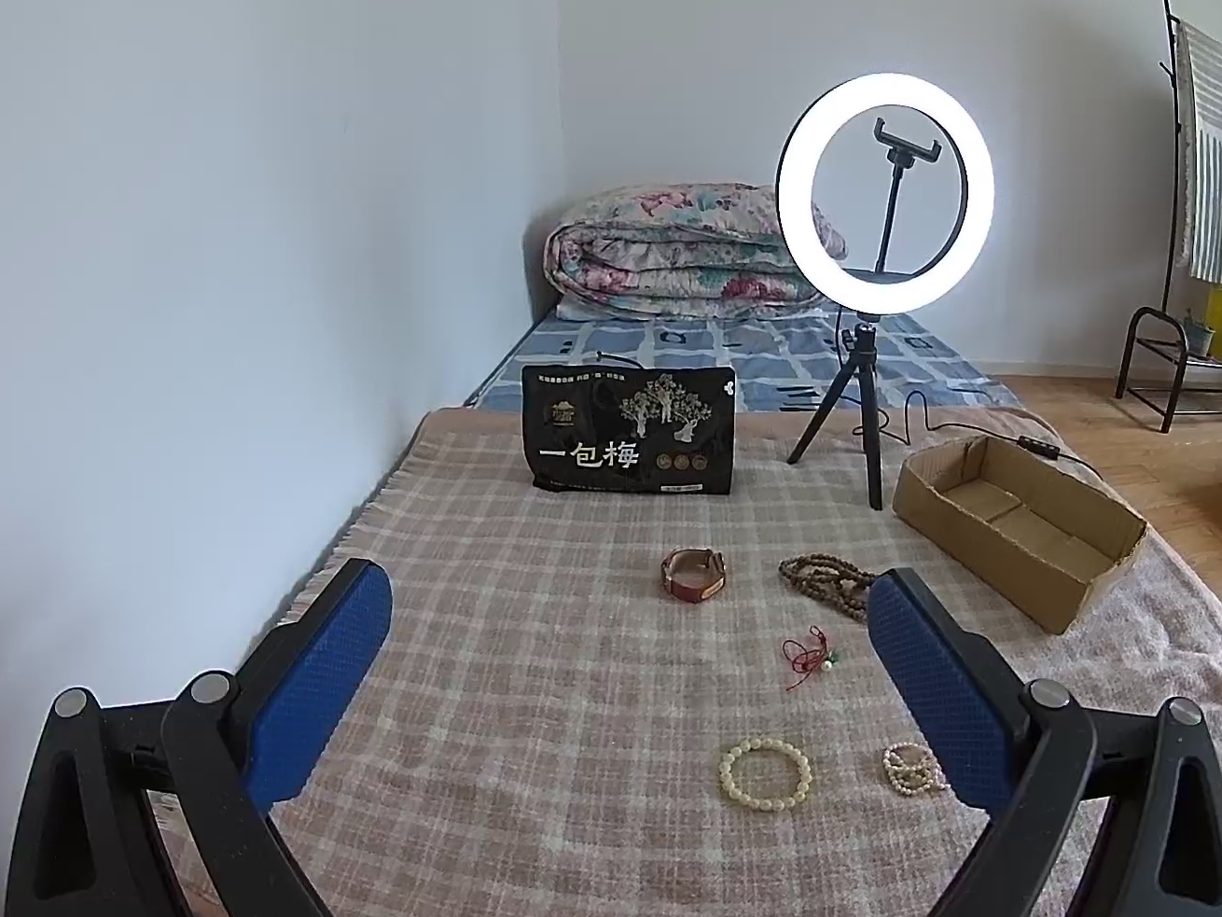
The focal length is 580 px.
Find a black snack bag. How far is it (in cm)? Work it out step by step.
Location: (599, 427)
Endpoints: (522, 427), (733, 431)
Apparent span = √((733 − 522)² + (431 − 427)²) = 211 px
True span ≈ 23.4 cm
Depth = focal length × true span / apparent span = 580 × 23.4 / 211 = 64.3 cm
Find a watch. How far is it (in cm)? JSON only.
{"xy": [692, 571], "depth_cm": 51.7}
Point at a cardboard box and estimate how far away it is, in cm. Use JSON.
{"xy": [1023, 524], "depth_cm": 51.7}
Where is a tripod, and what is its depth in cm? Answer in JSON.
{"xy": [904, 154], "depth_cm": 48.6}
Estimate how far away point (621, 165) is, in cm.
173.7
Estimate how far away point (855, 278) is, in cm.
55.7
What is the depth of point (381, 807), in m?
0.285
